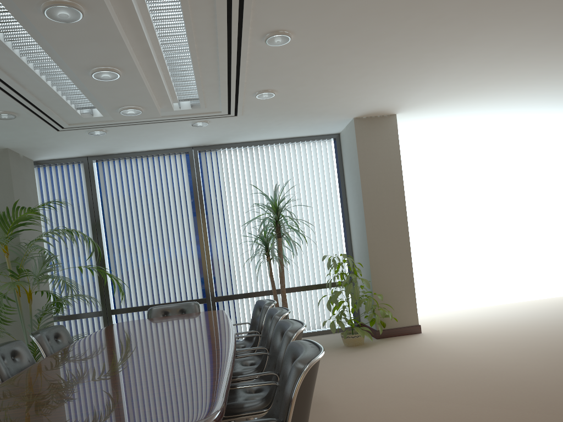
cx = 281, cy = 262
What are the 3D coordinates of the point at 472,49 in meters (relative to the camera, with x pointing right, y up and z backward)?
(1.79, 2.00, -4.56)

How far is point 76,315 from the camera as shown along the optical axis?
7078 mm

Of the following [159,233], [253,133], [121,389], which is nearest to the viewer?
[121,389]

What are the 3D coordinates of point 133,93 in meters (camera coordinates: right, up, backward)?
(-1.27, 1.46, -4.16)

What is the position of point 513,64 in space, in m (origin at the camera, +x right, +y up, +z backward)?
(2.46, 2.10, -5.13)

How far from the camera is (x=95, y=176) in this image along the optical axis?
710 cm

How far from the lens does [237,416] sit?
304 cm

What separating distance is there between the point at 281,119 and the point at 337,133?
1440 millimetres

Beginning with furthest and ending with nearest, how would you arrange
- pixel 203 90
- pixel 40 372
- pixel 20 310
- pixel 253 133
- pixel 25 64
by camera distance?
pixel 253 133 > pixel 20 310 > pixel 203 90 > pixel 25 64 > pixel 40 372

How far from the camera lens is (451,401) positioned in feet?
12.9

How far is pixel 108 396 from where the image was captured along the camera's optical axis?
2397 millimetres

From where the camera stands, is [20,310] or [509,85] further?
[509,85]

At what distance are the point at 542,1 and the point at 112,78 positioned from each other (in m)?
3.35

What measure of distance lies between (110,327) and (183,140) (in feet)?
9.43

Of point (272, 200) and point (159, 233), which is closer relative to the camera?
point (272, 200)

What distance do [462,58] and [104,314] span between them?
5.68m

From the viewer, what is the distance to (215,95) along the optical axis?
16.5ft

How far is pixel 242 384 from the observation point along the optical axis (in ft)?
9.30

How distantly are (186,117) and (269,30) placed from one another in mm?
2193

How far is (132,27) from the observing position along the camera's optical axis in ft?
10.5

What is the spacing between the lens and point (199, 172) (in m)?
7.21

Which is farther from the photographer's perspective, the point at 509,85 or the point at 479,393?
the point at 509,85

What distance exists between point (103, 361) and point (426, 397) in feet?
8.51
